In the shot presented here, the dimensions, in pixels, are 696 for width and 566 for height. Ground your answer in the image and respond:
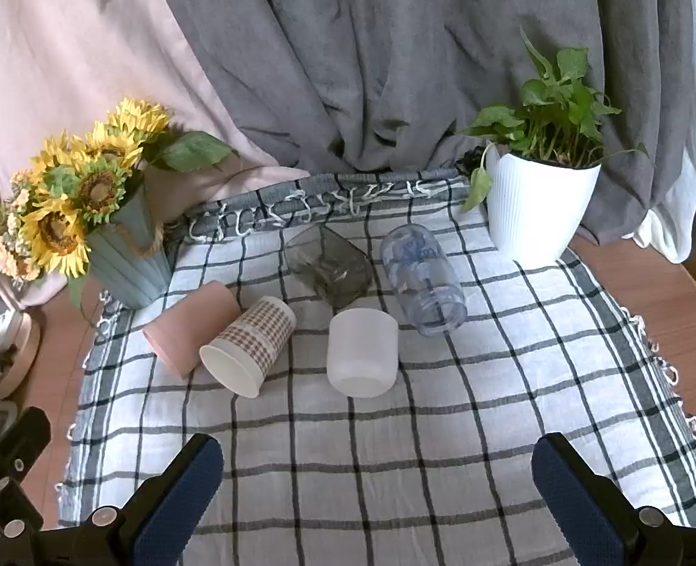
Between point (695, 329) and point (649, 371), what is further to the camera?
point (695, 329)

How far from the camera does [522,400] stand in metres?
0.320

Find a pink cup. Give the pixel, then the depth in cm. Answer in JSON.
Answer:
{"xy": [191, 327], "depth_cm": 38.0}

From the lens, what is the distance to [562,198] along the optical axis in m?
0.354

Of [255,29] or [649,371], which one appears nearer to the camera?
[649,371]

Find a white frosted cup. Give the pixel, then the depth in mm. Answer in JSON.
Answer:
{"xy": [363, 351], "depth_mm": 322}

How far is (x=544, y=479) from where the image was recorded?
84 mm

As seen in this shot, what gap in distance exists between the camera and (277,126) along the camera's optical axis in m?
0.547

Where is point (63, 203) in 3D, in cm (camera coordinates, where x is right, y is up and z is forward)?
(-28.3, 8.8, 29.0)

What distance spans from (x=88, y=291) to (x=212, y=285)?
1.151ft

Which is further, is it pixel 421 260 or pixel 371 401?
pixel 421 260

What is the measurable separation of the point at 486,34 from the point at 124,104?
48.2 cm

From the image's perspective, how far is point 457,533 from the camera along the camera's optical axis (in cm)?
24.5

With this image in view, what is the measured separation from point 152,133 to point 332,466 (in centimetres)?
42.8

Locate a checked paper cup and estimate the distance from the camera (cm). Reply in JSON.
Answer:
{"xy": [249, 345], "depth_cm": 34.5}

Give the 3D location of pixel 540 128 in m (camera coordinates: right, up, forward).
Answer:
(0.207, 0.178, 0.353)

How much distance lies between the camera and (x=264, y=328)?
14.35 inches

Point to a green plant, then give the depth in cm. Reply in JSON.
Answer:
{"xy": [542, 208], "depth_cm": 37.1}

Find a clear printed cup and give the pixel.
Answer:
(423, 284)

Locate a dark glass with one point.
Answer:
[332, 269]

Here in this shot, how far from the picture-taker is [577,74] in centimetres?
32.0

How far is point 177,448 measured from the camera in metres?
0.335

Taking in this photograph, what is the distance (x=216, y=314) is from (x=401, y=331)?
0.206m
